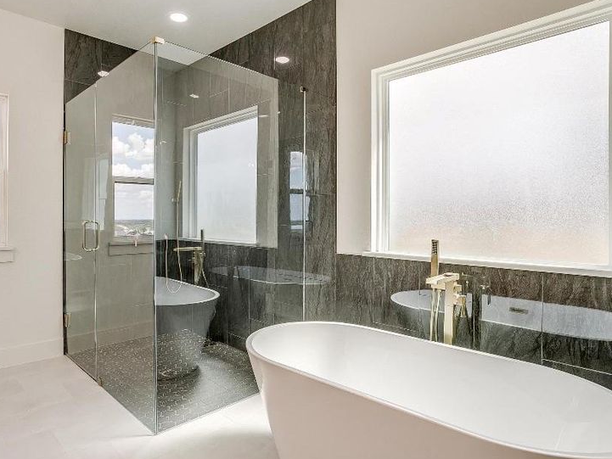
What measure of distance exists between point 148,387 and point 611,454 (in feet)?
6.95

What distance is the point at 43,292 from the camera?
322 cm

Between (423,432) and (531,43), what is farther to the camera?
(531,43)

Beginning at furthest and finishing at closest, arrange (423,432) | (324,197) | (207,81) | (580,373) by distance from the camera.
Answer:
1. (324,197)
2. (207,81)
3. (580,373)
4. (423,432)

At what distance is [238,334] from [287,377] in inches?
38.1

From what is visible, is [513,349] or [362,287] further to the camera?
[362,287]

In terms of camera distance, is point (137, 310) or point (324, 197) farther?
point (324, 197)

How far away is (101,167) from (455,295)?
7.66 feet

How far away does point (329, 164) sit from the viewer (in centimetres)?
283

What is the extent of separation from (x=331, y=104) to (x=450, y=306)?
5.02 feet

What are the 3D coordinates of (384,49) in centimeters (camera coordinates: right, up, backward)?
(48, 111, -256)

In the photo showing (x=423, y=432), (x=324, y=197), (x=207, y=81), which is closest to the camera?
(x=423, y=432)

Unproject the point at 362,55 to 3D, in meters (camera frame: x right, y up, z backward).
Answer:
(0.36, 1.11, -2.65)

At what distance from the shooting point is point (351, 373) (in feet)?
7.39

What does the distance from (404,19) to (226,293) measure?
77.3 inches

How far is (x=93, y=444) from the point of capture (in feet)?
6.67

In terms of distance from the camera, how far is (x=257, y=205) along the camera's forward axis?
2567mm

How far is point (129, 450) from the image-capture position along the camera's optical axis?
1.99 m

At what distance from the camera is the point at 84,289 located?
303cm

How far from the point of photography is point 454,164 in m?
2.39

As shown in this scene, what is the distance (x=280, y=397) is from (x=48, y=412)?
1.61m

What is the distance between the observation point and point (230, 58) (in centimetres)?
358

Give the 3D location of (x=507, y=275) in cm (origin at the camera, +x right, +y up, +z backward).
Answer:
(99, -23, -210)
